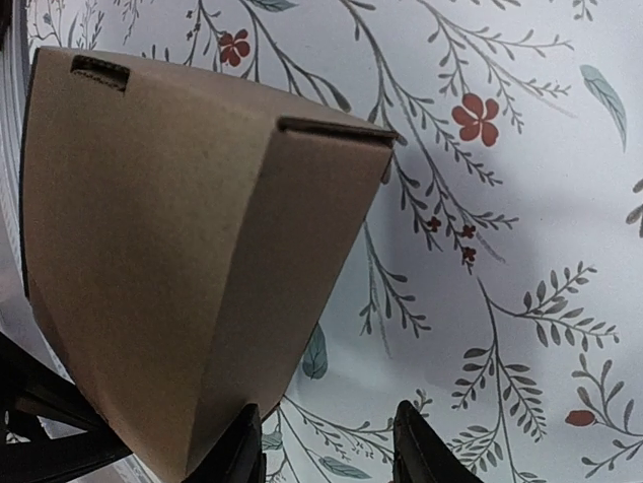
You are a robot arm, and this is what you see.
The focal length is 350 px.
Looking at this photo, what's the depth of the spot at 589,410? Answer: Around 8.0 cm
Looking at this photo, what's the depth of the spot at 374,409? Answer: Around 11.6 cm
Looking at this photo, what's the depth of the spot at 623,251? Answer: Around 7.1 cm
Looking at this photo, what's the depth of the spot at 613,151? Answer: Around 6.7 cm
Looking at this photo, what's the depth of the spot at 384,357? Answer: Around 10.9 cm
Looking at this photo, what's the depth of the spot at 516,73? Answer: Around 7.5 cm
Please report the distance between the lens and the spot at 112,27. Answer: Around 14.1 cm
how far is the spot at 516,73 from the spot at 613,151 in real life Answer: Around 3.4 cm
